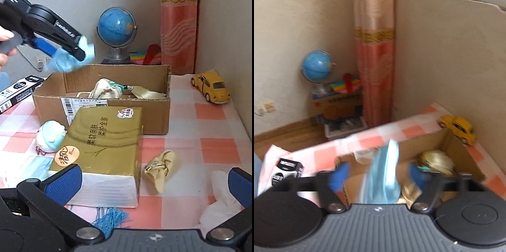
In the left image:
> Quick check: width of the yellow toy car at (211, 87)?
approx. 55mm
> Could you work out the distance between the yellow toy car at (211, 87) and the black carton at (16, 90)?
approx. 447mm
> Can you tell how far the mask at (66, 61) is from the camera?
approx. 324mm
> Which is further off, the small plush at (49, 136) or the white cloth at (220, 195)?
the small plush
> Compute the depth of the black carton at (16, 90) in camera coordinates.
approx. 469mm
